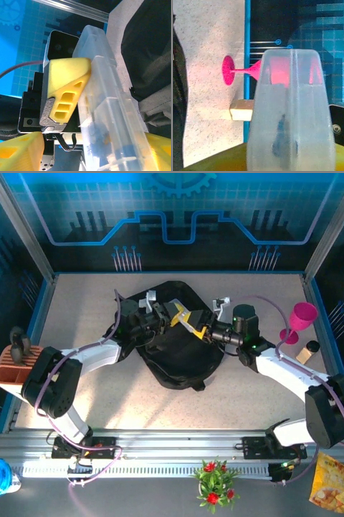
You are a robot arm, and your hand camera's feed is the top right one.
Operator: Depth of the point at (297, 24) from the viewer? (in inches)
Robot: Approximately 27.1 in.
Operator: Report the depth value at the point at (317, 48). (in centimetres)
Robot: Roughly 67.2 cm.
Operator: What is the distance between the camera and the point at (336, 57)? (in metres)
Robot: I'd say 0.655 m.
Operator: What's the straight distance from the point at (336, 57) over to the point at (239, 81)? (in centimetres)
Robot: The distance is about 30.8 cm.
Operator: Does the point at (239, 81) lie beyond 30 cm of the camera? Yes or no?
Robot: Yes.
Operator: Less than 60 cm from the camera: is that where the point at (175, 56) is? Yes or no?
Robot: Yes.
